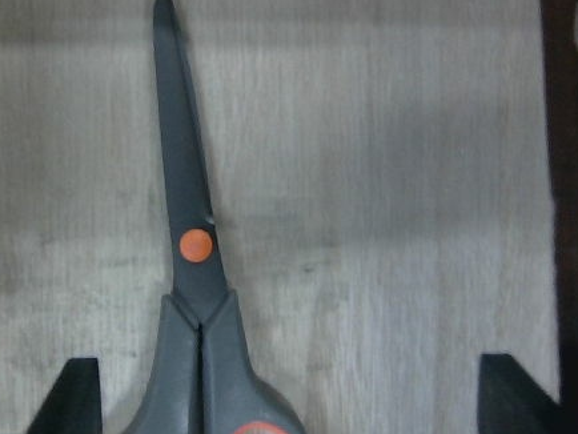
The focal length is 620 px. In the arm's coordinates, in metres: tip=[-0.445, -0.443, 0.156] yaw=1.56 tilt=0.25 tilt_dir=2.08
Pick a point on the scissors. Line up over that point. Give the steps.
Scissors: pixel (205, 398)
Where the gripper would land: (252, 332)
Gap right in the picture: about -0.016 m
Gap up in the picture: about -0.017 m
Picture right, in the arm's axes = (cos(yaw), sin(yaw)) = (cos(1.56), sin(1.56)) = (0.011, 1.000)
Picture up, in the arm's axes = (-sin(yaw), cos(yaw)) = (-1.000, 0.011)
Move = gap right * picture right + gap up * picture up = -0.016 * (0.011, 1.000) + (-0.017) * (-1.000, 0.011) = (0.017, -0.016) m
Goal = tip + move = (-0.445, -0.443) + (0.017, -0.016) = (-0.428, -0.459) m
Distance to move = sqrt(0.017^2 + (-0.016)^2) = 0.023 m
Lined up to begin with (within 0.02 m)? 0.023 >= 0.02, so no
